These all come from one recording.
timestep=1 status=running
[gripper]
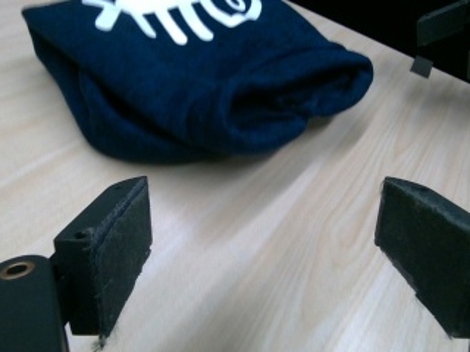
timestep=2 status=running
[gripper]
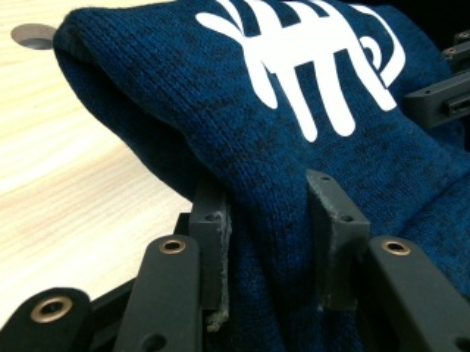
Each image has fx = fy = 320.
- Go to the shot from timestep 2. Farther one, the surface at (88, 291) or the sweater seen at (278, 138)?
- the surface at (88, 291)
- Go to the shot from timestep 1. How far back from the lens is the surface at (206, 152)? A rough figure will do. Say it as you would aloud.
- eighteen centimetres
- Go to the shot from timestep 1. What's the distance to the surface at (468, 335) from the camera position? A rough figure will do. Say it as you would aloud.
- seven centimetres
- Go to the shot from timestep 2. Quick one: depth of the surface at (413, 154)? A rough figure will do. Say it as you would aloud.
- sixteen centimetres
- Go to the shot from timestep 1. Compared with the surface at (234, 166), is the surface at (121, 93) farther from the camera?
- no
